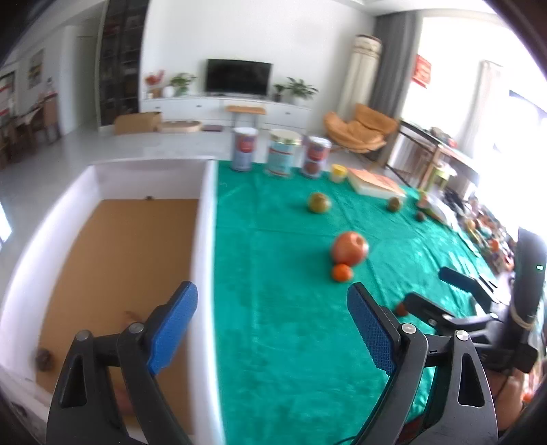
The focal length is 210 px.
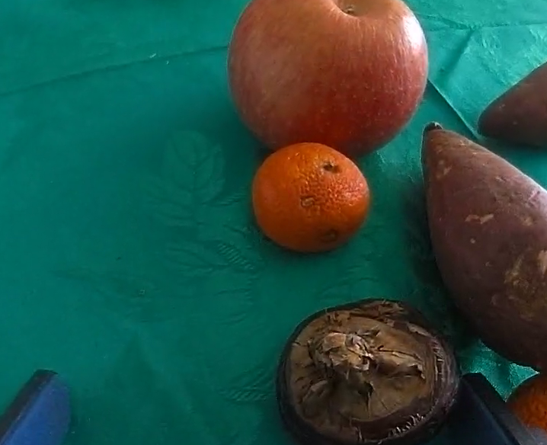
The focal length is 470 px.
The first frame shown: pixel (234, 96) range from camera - 2.46 m
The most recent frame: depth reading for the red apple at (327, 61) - 0.13 m
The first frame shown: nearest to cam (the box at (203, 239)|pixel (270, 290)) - the box at (203, 239)
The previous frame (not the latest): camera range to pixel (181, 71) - 2.10 m
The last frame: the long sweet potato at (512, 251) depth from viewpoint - 0.10 m
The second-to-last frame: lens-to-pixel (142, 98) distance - 2.12 m
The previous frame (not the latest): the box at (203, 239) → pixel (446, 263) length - 0.61 m
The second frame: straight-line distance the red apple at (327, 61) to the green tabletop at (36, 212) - 0.11 m
